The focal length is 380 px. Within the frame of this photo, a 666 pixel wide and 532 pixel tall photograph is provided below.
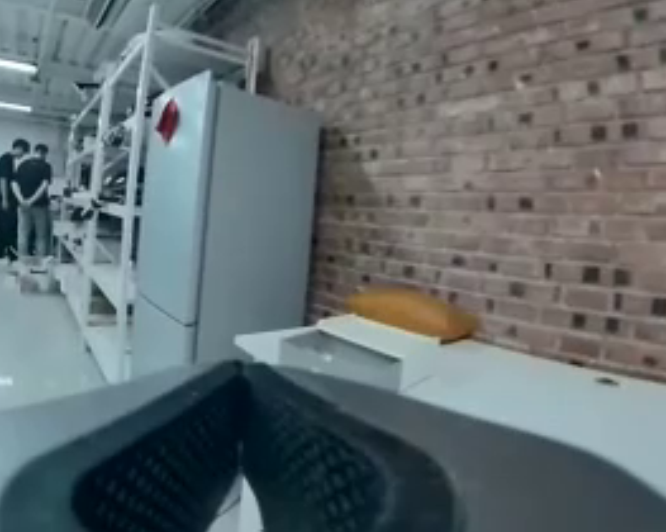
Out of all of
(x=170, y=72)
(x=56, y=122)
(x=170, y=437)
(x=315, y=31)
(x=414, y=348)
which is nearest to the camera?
(x=170, y=437)

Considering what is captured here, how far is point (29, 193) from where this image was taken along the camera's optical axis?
3.11 m

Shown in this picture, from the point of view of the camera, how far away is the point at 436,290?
1282mm

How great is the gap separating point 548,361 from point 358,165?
92.7 cm

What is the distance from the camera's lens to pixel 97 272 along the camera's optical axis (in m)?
2.02

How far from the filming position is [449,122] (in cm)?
120.6

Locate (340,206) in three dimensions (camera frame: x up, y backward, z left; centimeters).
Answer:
(23.9, -155.7, -3.5)

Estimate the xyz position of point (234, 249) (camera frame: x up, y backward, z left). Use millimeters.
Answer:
(51, -1305, 341)

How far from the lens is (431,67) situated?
122.4 cm

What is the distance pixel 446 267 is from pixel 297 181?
2.110 ft

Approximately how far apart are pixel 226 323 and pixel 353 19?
1.37 metres

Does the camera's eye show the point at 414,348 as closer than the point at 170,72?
Yes

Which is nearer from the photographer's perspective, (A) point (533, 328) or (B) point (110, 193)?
(A) point (533, 328)

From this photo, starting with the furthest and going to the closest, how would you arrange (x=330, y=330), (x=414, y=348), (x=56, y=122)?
(x=56, y=122) > (x=330, y=330) > (x=414, y=348)

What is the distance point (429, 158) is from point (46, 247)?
13.130ft

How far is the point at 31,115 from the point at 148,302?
15.047ft

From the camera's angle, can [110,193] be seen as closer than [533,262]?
No

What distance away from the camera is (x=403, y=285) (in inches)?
53.77

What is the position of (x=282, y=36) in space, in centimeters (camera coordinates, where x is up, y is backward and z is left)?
(122.1, -178.3, 23.4)

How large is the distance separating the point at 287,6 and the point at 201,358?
1816 millimetres

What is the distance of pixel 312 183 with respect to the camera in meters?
1.53

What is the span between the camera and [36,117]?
3848 mm

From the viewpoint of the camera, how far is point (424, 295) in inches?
47.77
